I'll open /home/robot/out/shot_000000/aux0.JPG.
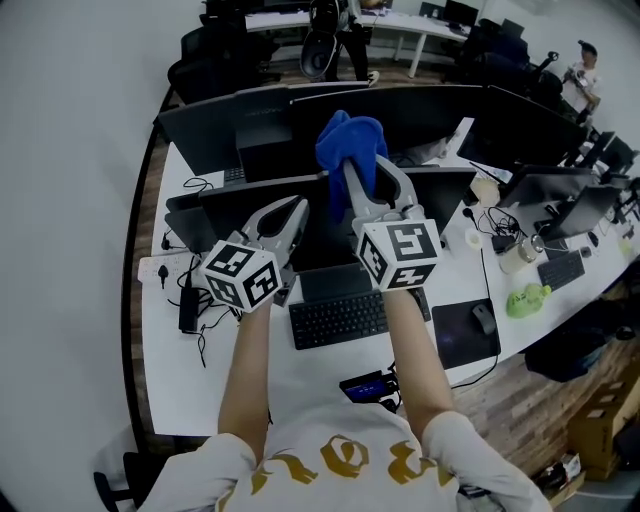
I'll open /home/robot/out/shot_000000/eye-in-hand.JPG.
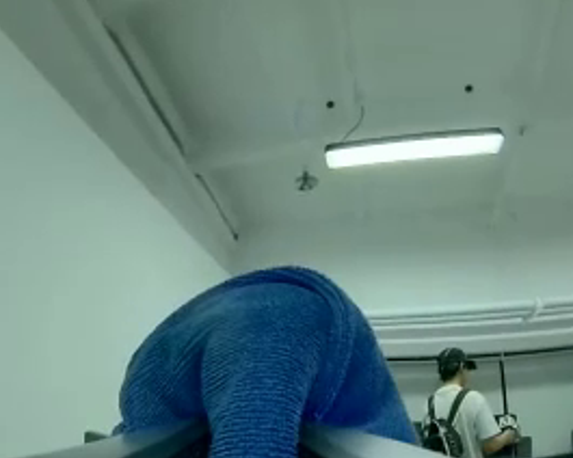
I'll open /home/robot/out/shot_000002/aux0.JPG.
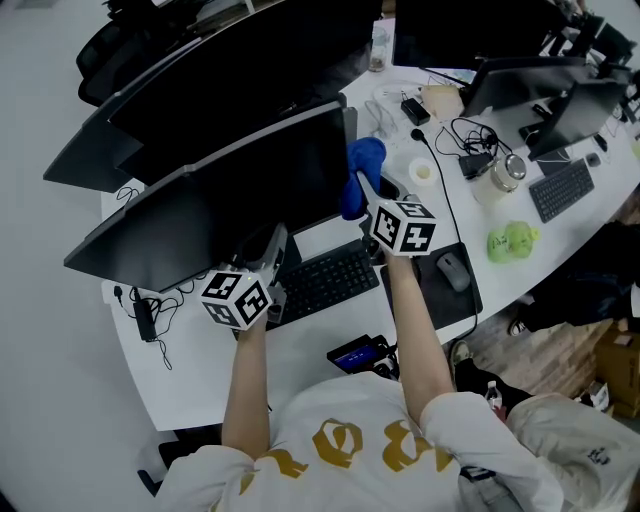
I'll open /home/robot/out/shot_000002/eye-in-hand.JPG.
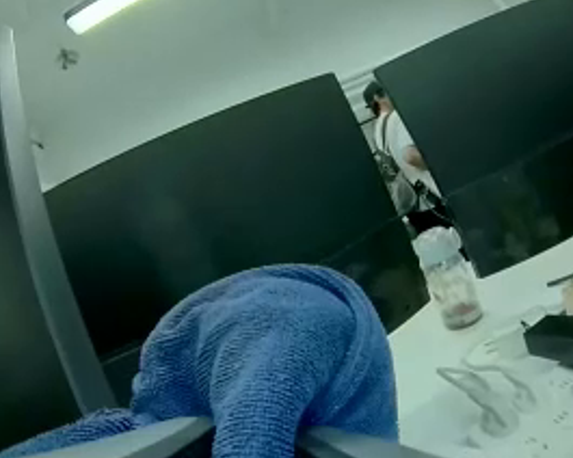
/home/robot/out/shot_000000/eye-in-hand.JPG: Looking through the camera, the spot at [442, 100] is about 2.46 metres away.
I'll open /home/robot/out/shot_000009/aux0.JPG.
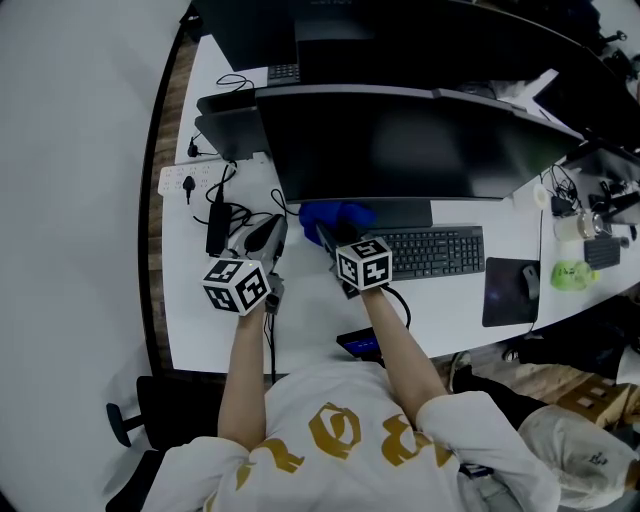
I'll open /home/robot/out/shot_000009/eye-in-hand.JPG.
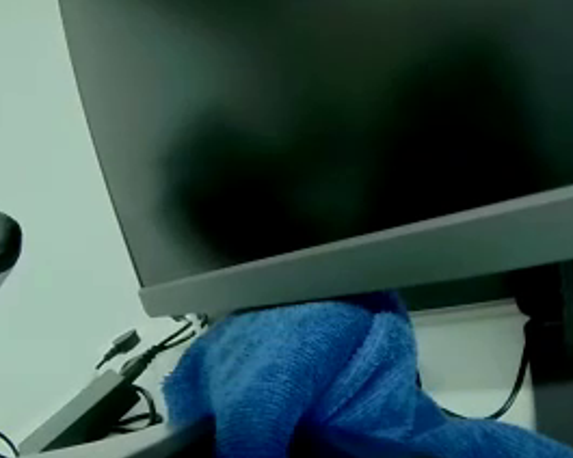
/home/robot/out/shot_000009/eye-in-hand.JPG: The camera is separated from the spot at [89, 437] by 0.24 metres.
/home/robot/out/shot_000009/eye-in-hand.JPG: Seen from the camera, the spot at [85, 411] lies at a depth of 0.24 metres.
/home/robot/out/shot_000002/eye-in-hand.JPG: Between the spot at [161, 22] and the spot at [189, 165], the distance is 3.12 metres.
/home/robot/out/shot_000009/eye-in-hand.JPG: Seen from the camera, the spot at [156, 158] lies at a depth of 0.13 metres.
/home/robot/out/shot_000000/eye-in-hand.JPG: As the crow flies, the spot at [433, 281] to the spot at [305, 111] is 1.96 metres.
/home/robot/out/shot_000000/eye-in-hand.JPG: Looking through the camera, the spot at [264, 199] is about 3.58 metres away.
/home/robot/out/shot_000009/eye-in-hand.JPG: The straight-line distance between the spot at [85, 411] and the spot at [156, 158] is 0.26 metres.
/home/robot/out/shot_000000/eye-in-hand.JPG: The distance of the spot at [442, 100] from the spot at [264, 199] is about 1.99 metres.
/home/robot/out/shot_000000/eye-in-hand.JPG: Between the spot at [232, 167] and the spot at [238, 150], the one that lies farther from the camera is the spot at [232, 167].
